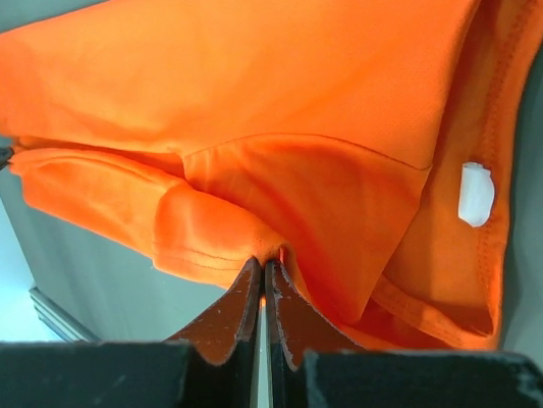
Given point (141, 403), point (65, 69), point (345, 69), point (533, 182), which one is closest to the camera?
point (141, 403)

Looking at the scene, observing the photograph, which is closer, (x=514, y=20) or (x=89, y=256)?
(x=514, y=20)

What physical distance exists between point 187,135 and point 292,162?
3.59 inches

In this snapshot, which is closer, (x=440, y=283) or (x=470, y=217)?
(x=470, y=217)

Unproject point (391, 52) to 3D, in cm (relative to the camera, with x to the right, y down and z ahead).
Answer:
(5.2, -6.5, 17.1)

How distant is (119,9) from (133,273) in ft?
0.92

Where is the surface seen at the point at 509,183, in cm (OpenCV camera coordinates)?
(10.0, -0.9, 16.6)

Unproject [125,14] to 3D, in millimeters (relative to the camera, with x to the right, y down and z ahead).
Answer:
(-102, -132, 279)

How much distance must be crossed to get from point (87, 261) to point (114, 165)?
0.24 m

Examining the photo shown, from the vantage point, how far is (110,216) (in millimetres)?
406

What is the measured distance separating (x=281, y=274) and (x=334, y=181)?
0.333ft

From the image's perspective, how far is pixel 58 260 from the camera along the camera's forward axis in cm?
61.2

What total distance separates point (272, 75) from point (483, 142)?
0.11m

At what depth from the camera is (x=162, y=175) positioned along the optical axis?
312 millimetres

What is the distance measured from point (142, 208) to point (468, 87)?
286 millimetres

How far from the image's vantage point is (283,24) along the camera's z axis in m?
0.20

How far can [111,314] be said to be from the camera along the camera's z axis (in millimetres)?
553

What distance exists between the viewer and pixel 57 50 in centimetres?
35.4

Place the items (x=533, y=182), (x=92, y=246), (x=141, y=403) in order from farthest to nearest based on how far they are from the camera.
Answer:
(x=92, y=246), (x=533, y=182), (x=141, y=403)

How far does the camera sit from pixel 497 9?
0.14 meters

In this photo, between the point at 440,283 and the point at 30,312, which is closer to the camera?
the point at 440,283

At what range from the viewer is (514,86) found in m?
0.15

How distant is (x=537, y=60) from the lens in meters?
0.15
